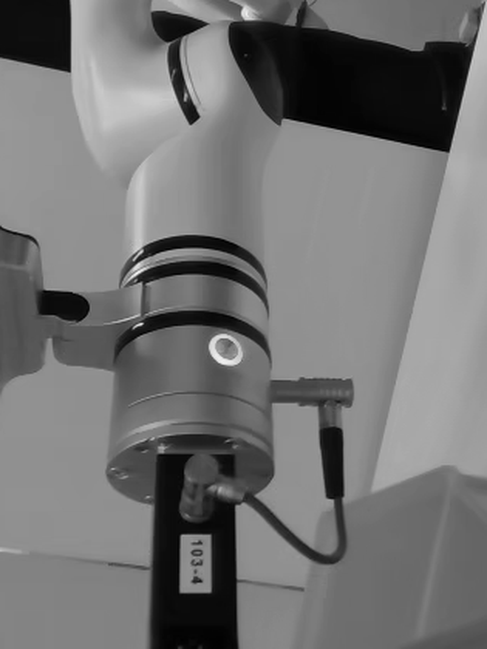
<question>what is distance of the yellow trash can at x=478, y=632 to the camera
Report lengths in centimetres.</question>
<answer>about 35.1 cm</answer>
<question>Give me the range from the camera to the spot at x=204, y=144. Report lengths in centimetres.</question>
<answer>about 47.7 cm</answer>
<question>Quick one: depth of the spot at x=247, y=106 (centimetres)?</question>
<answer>about 49.9 cm</answer>
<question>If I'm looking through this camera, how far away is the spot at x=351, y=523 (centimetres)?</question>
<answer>about 47.4 cm</answer>
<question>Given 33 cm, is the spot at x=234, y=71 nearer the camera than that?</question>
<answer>no</answer>
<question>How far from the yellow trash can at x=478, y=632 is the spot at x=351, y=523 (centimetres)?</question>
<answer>about 12.8 cm</answer>
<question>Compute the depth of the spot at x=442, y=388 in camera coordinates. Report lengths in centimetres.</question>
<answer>about 68.4 cm</answer>
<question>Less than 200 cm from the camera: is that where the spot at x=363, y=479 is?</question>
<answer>yes</answer>
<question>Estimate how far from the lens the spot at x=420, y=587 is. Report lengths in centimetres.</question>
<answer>about 48.1 cm</answer>
